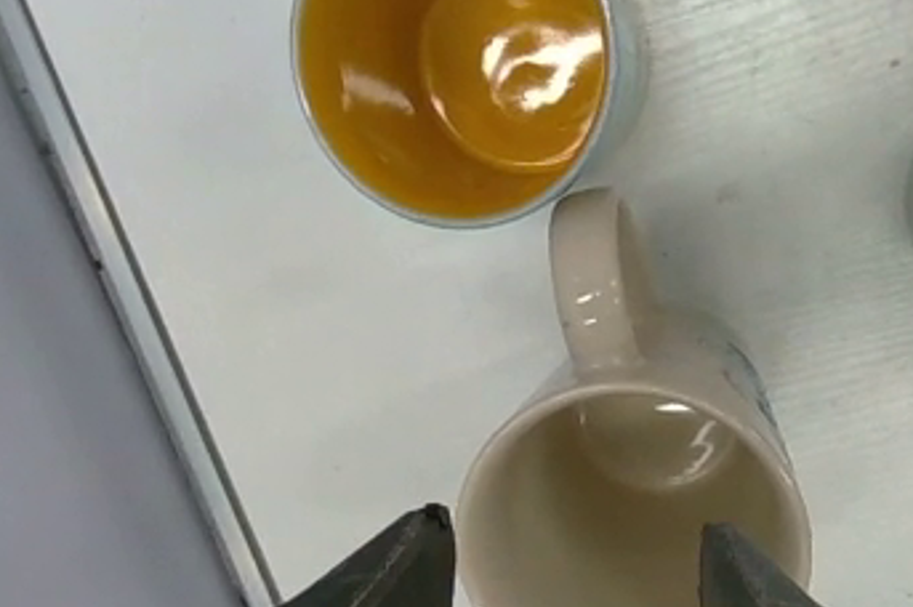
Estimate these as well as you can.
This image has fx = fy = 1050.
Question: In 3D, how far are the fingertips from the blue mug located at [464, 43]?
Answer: 261 millimetres

